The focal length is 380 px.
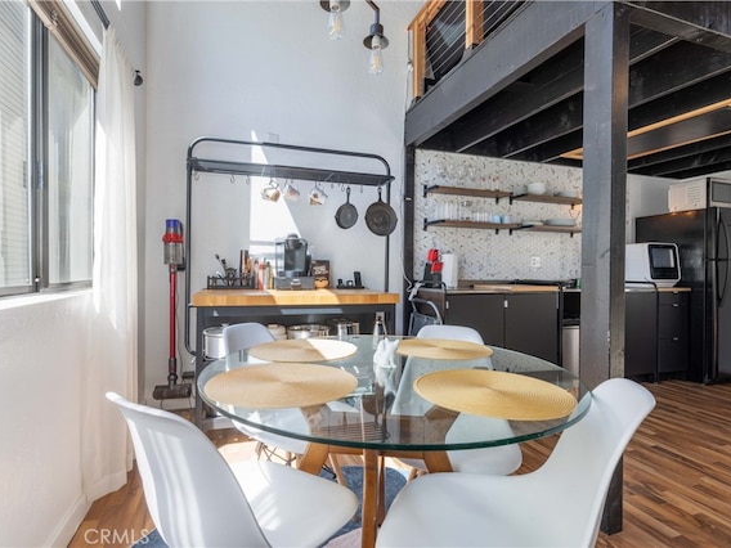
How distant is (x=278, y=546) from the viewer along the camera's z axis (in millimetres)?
926

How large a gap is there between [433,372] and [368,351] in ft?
1.49

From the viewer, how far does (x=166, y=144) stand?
3.10 m

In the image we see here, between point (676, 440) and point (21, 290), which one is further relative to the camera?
point (676, 440)

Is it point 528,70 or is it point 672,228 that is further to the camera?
point 672,228

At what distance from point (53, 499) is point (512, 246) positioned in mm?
4141

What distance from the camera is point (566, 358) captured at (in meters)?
3.68

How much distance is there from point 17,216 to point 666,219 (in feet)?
18.7

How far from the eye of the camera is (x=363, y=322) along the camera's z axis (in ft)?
11.3

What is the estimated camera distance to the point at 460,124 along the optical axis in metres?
3.79

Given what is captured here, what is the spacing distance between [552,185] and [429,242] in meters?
1.76

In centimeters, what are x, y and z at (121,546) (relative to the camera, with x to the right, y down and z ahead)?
(-102, 114, 158)

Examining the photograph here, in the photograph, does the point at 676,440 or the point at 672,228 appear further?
the point at 672,228

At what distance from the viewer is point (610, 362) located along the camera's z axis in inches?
66.7

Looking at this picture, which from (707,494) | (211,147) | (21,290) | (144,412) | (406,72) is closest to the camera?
(144,412)

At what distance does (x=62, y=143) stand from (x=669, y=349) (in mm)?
5459

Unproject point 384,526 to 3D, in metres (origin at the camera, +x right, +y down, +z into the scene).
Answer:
(0.05, 0.67, 1.00)

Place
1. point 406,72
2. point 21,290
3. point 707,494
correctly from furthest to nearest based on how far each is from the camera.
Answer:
1. point 406,72
2. point 707,494
3. point 21,290

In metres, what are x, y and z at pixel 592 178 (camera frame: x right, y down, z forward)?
(1.06, -0.45, 1.79)

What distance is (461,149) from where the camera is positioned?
389cm

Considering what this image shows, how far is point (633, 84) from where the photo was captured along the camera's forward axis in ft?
8.87

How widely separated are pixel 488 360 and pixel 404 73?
128 inches

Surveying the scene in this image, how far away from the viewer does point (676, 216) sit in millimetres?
4329
